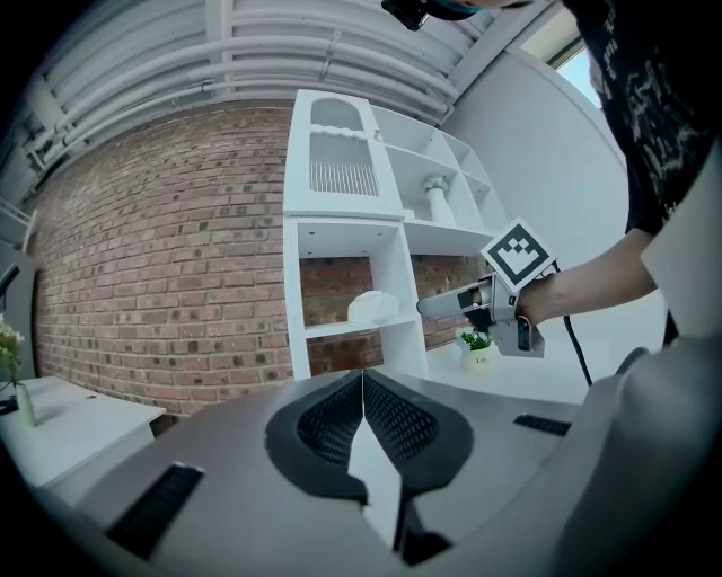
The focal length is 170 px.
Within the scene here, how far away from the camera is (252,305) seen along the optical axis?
547 mm

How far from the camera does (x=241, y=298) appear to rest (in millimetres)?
539

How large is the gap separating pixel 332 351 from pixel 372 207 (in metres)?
0.505

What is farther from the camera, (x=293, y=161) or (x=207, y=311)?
(x=207, y=311)

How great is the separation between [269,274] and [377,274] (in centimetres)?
39.7

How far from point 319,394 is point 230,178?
939mm

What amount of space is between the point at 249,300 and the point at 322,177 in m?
0.473

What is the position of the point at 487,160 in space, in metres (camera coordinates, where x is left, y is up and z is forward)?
(-0.946, 0.950, 0.919)

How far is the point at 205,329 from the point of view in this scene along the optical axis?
47.3 cm

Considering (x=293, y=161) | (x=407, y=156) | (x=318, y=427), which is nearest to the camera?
(x=318, y=427)

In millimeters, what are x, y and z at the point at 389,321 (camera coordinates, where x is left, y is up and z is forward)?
(-63, -76, 367)

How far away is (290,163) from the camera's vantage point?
351 mm

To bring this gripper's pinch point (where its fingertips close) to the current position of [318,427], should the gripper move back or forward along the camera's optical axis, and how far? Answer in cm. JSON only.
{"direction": "back", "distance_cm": 4.6}

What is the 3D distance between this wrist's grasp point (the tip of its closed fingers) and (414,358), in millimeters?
346

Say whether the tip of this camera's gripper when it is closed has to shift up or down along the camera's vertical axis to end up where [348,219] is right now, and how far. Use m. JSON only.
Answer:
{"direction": "up", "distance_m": 0.216}

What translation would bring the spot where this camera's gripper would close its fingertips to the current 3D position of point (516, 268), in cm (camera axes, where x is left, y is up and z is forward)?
(-16.2, 7.4, 3.9)

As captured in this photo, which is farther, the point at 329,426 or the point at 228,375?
the point at 228,375

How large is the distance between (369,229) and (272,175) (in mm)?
608

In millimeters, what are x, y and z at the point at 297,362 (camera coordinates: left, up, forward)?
(121, -142, 296)

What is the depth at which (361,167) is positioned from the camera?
0.423m

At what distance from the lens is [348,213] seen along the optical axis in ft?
1.243

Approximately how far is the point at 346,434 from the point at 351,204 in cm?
41.3

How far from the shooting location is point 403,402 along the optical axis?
0.069m

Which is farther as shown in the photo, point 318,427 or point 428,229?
point 428,229

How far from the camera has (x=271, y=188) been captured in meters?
0.640

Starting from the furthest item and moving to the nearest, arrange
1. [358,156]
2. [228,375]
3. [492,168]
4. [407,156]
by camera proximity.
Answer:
[492,168], [407,156], [228,375], [358,156]

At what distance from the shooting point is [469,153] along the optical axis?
0.763 meters
